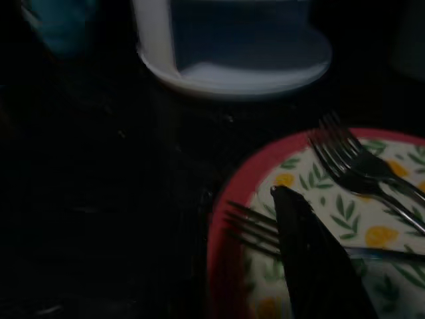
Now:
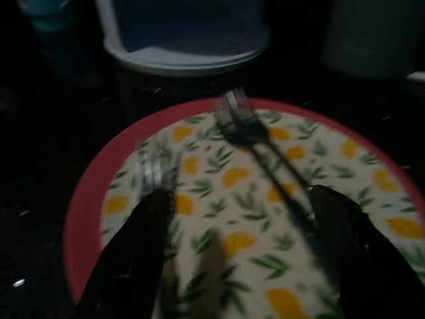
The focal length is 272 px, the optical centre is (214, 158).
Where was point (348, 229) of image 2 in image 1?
on the gripper
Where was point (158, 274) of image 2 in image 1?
on the gripper
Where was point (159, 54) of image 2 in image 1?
[214, 75]
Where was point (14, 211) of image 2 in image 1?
out of view
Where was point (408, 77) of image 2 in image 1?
out of view
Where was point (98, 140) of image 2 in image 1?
[200, 212]
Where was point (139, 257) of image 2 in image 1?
on the gripper
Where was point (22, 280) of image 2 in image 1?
out of view
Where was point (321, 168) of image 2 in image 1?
out of view
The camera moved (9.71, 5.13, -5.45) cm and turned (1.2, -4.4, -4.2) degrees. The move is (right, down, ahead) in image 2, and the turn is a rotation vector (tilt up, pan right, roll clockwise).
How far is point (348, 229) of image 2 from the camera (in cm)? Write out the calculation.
Match in image 1: it moves with the camera, so can't triangulate
Estimated depth: about 8.0 cm
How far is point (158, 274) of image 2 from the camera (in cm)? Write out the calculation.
Match in image 1: it moves with the camera, so can't triangulate
Estimated depth: about 8.4 cm
